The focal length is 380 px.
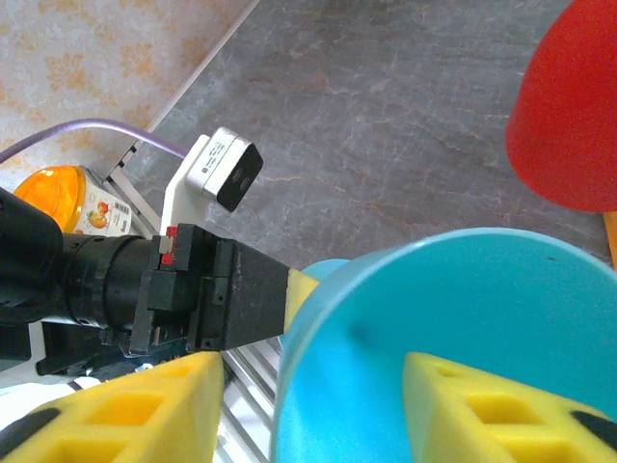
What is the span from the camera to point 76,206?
0.421m

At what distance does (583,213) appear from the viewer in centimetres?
33.3

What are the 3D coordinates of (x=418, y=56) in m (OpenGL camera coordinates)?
(0.121, 0.196, -0.427)

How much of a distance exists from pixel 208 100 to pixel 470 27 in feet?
1.117

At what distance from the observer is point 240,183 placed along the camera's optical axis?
0.784 ft

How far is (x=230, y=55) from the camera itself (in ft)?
1.734

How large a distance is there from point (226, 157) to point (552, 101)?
161 mm

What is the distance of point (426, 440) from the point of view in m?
0.076

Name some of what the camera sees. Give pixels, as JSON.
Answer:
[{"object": "bowl", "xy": [453, 328]}]

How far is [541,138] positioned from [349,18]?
1.284ft

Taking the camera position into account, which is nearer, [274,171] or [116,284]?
[116,284]

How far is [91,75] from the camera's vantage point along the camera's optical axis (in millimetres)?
512

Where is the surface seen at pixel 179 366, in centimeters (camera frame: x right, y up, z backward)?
(-2.9, -3.0, -8.2)

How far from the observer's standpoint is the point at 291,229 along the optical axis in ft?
1.406

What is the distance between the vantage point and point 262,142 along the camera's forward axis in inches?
18.61

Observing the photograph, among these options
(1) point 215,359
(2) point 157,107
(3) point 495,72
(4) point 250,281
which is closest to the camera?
(1) point 215,359

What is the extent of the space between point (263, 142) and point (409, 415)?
42.1cm

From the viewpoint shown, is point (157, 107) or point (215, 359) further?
point (157, 107)
